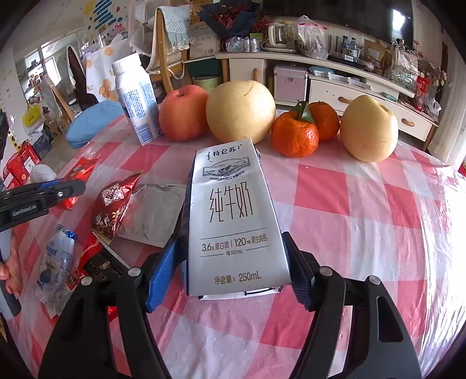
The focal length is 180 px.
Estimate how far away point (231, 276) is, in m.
0.084
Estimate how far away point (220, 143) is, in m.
0.216
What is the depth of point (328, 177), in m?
0.164
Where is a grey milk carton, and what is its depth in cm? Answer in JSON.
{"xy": [233, 222], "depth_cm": 10.5}
